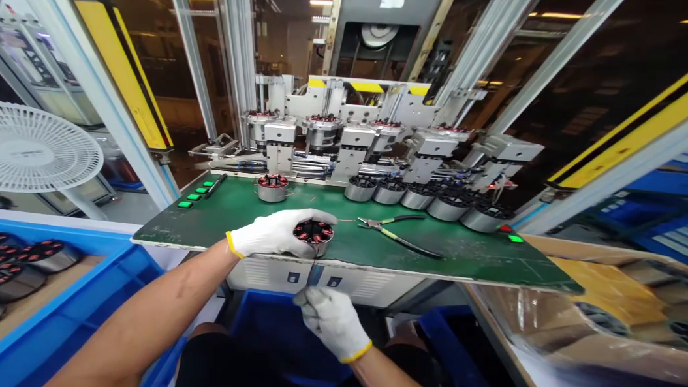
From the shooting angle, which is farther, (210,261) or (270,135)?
(270,135)

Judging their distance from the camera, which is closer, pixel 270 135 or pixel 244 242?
pixel 244 242

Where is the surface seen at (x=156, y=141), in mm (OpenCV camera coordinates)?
(-363, -137, 340)

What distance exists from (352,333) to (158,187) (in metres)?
0.55

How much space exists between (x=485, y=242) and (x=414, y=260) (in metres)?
0.17

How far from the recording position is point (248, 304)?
2.593ft

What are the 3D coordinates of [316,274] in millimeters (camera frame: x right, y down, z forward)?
(-101, 402, 731)

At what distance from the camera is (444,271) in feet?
1.15

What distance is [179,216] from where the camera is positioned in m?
0.33

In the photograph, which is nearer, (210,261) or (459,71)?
(210,261)

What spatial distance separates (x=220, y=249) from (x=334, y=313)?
20.1 cm

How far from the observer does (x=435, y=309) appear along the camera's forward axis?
2.416 feet

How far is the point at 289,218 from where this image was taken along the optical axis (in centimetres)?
28.4

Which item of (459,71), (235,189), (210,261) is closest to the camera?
(210,261)

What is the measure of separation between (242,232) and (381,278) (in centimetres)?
61.6

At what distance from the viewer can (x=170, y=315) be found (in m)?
0.17

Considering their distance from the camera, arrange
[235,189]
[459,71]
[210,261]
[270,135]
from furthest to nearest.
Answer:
[459,71]
[235,189]
[270,135]
[210,261]

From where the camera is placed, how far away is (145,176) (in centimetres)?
38.6

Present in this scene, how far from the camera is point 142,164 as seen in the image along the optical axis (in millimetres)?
365

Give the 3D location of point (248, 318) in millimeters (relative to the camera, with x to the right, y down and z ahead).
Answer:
(-405, 713, 757)

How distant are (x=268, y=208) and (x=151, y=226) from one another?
0.729ft

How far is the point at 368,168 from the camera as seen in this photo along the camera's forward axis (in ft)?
1.73

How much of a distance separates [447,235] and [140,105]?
63.9 cm
